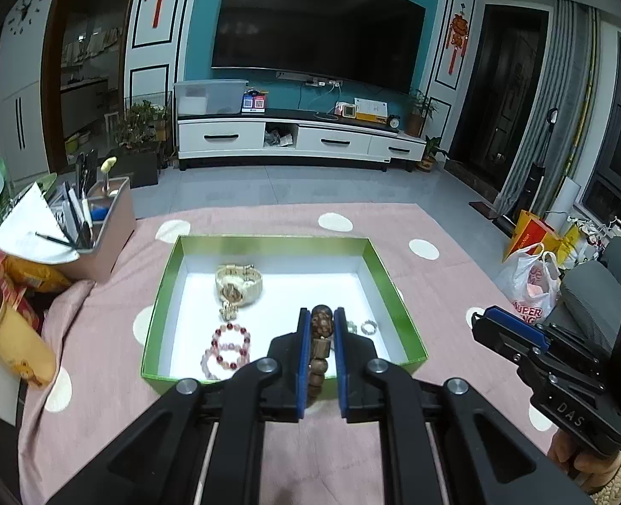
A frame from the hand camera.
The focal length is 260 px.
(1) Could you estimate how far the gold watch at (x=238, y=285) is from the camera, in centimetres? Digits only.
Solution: 31.8
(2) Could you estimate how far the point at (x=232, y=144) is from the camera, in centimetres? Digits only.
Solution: 162.1
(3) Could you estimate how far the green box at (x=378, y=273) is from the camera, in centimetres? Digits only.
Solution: 34.7
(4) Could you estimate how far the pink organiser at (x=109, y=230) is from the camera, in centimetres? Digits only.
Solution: 32.4
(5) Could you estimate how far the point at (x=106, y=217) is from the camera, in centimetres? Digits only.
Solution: 31.7
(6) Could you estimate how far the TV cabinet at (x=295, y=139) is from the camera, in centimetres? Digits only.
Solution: 176.2
